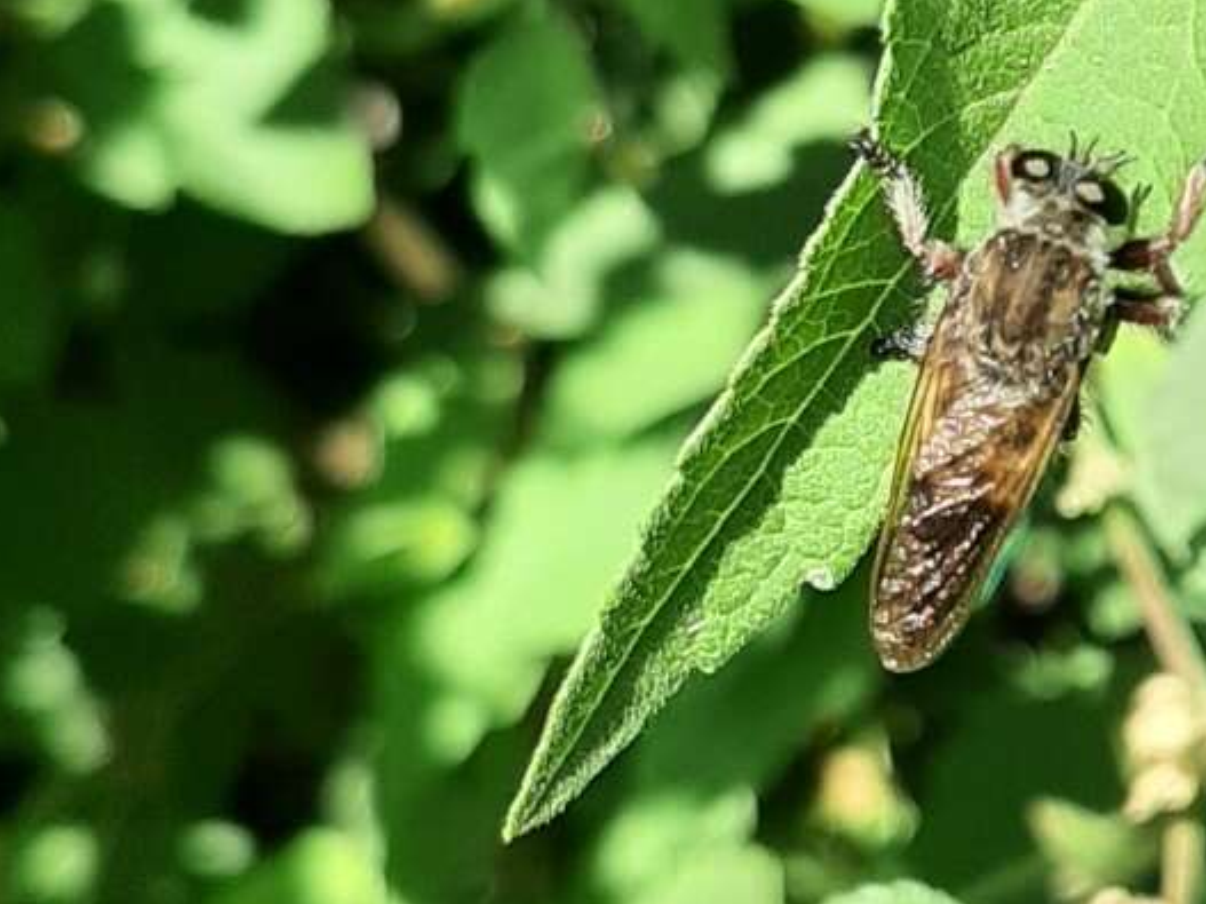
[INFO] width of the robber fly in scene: 9 mm
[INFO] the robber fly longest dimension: 26 mm
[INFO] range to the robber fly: 216 mm
